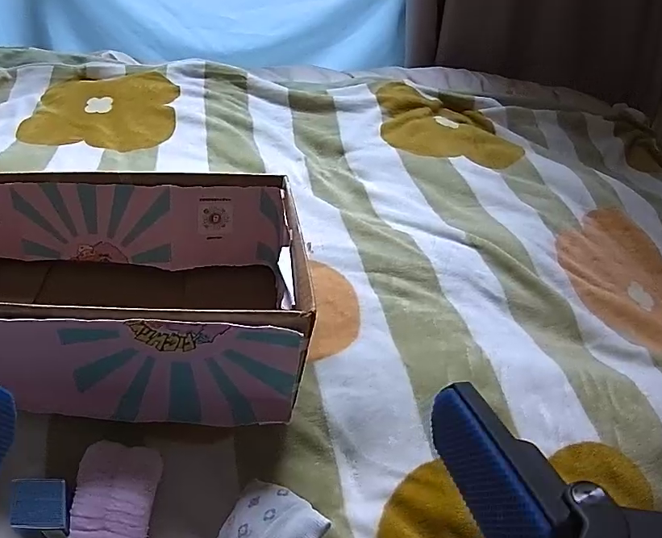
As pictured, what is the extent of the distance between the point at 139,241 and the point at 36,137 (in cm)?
33.0

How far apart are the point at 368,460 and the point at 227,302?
18.1 centimetres

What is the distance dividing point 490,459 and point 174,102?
72.8 cm

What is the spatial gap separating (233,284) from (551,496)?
383 mm

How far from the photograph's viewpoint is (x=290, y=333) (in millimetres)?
288

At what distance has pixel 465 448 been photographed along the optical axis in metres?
0.101

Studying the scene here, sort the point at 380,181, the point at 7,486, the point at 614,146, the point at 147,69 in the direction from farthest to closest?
1. the point at 614,146
2. the point at 147,69
3. the point at 380,181
4. the point at 7,486

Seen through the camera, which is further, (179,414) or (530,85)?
(530,85)

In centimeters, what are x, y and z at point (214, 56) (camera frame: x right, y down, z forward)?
(-26.8, -52.0, 110.8)

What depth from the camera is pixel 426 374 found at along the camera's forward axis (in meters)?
0.380

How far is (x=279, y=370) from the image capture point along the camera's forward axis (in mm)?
309

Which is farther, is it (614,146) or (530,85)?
(530,85)

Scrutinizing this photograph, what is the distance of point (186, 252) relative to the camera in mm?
429

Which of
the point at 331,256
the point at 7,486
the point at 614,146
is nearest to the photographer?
the point at 7,486

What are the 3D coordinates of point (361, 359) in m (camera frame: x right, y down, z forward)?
(0.026, 0.072, 0.395)

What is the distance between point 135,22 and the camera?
1.012 meters

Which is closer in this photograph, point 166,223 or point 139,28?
point 166,223

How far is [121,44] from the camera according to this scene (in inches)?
40.75

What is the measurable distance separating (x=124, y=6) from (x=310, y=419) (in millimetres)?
1061

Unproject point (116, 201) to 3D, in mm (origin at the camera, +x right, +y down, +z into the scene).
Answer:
(-182, -58, 393)

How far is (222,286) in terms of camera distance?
1.422 feet

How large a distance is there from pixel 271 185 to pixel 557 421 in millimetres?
307

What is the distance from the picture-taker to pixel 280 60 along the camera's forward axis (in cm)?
114.5
